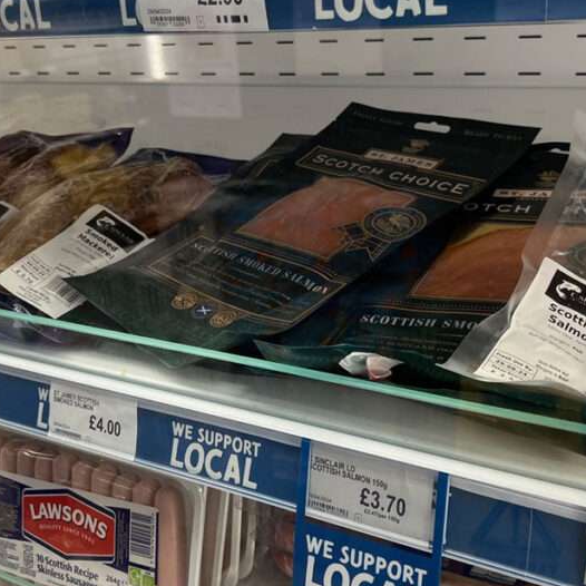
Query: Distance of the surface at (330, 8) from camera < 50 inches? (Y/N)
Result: Y
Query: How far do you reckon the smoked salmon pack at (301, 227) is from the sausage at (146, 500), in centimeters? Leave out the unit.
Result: 21.3
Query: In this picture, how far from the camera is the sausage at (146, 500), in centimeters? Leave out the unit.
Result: 77.6
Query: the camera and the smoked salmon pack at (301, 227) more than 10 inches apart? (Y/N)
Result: Y
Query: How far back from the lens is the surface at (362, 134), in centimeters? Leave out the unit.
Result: 78.1
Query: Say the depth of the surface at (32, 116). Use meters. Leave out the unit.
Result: 0.978
